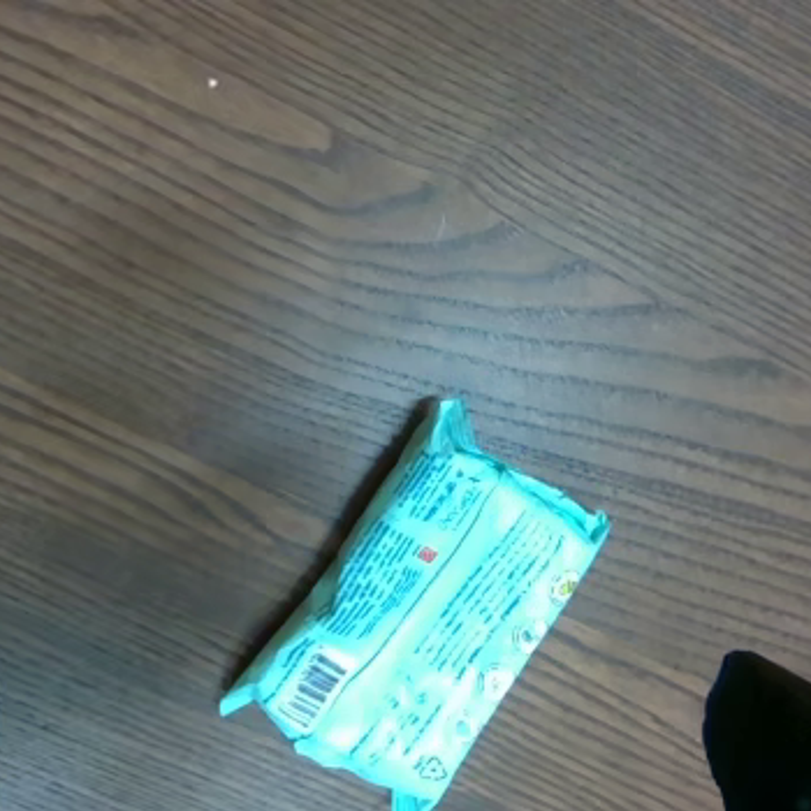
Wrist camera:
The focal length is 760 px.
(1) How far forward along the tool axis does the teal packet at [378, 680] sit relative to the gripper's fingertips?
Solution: About 4.4 inches
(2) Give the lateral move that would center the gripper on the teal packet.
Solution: 0.5 inches to the right
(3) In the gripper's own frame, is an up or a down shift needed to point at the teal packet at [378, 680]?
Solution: Down
